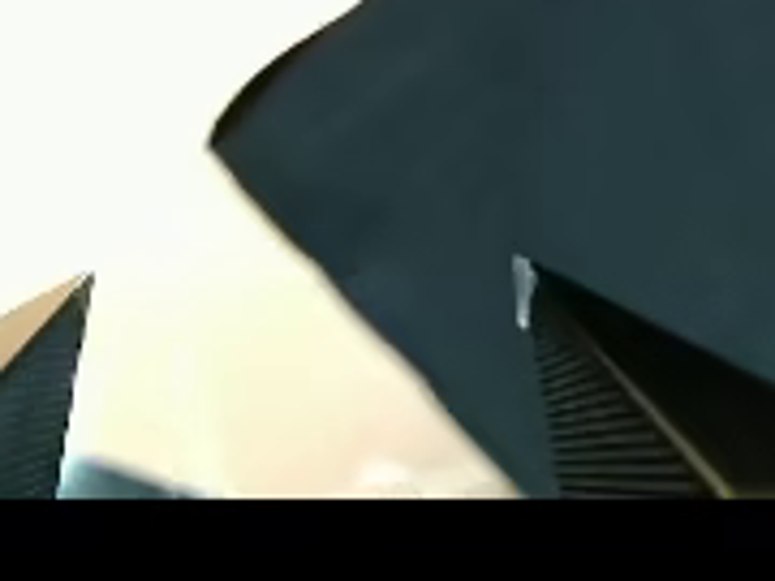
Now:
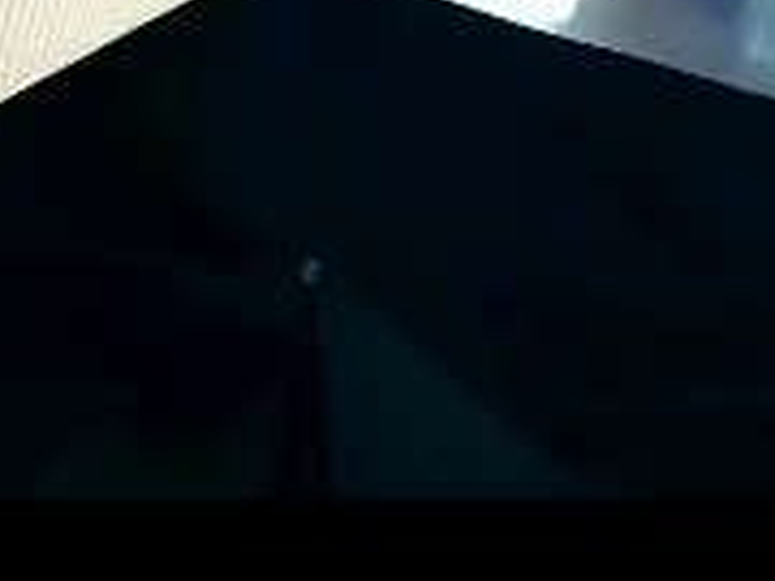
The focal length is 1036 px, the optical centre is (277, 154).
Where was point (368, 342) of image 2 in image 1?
on the gripper
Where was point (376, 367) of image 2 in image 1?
on the gripper
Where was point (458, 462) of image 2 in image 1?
on the gripper
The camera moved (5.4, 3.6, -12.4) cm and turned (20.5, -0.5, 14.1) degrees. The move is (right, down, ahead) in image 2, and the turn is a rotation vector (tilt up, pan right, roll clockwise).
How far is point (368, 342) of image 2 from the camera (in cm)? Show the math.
Match in image 1: it moves with the camera, so can't triangulate
Depth ≈ 13.6 cm
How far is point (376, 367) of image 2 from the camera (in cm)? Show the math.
Match in image 1: it moves with the camera, so can't triangulate
Depth ≈ 12.6 cm
